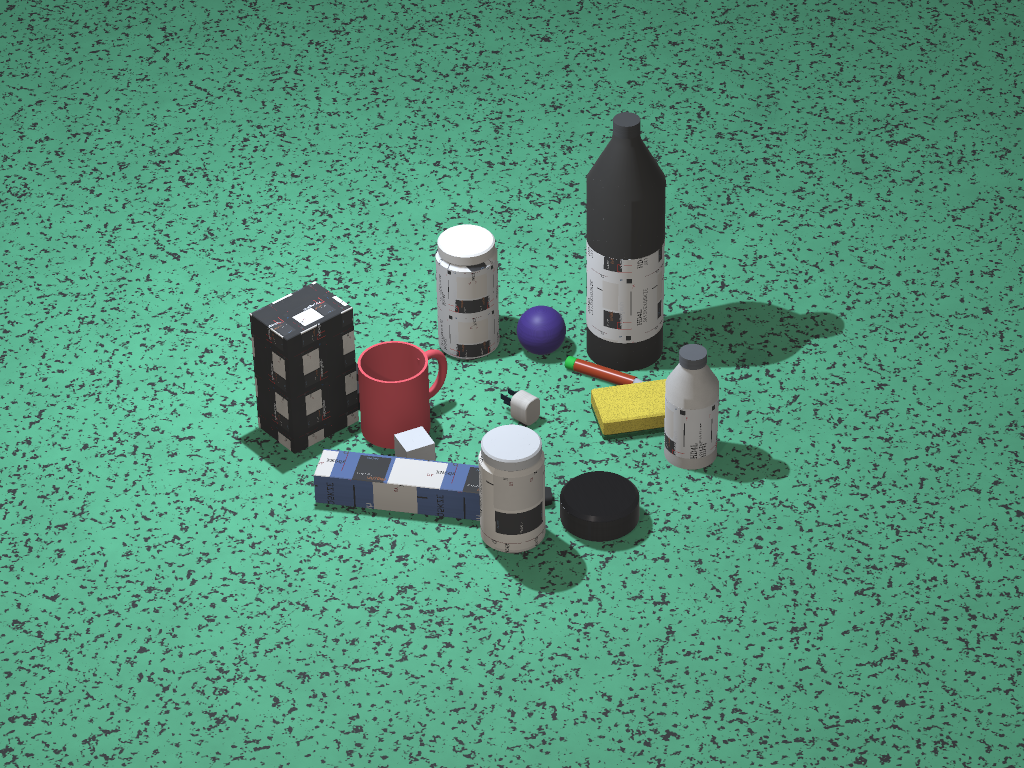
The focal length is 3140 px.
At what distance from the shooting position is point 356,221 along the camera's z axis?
3.830m

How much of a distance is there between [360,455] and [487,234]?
1.036 feet

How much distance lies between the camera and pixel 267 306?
3.420m

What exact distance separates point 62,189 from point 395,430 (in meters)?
0.681

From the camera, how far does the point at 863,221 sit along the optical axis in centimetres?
381.4

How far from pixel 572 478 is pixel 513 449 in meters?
0.133

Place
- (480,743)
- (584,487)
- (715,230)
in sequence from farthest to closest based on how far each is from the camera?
(715,230)
(584,487)
(480,743)

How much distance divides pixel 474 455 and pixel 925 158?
81.1 cm

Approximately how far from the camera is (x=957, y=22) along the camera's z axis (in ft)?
13.738

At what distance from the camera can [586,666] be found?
318.2 cm

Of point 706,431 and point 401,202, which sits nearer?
point 706,431

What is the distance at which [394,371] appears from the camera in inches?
137.77

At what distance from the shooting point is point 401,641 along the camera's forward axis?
321.6 cm

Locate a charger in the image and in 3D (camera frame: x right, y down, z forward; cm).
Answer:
(523, 406), at (1.3, 2.5, 348.3)

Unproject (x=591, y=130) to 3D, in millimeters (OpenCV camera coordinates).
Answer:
(101, -322, 3987)

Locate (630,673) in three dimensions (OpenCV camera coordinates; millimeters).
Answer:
(120, 293, 3173)

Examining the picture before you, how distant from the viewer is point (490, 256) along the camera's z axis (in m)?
3.528

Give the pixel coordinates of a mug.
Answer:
(396, 389)

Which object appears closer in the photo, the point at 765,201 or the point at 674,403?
the point at 674,403
